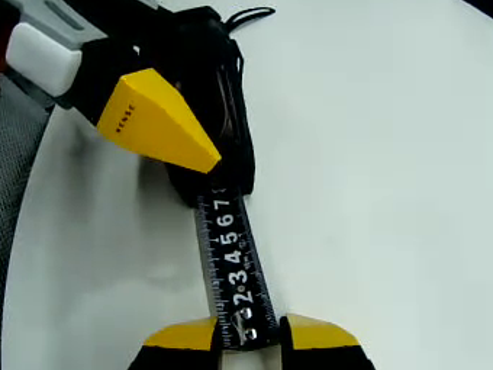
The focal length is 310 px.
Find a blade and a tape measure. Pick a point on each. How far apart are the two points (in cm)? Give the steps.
Blade: at (228, 254), depth ≈ 12.9 cm
Tape measure: at (219, 95), depth ≈ 13.2 cm
Offset across the image ≈ 7.0 cm
Depth offset = 13.2 - 12.9 = 0.3 cm
Total distance = √(offset across the image² + depth offset²) = √(7.0² + 0.3²) = 7.0 cm
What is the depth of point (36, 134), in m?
0.236
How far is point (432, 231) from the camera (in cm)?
14.0
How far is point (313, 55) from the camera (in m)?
0.249
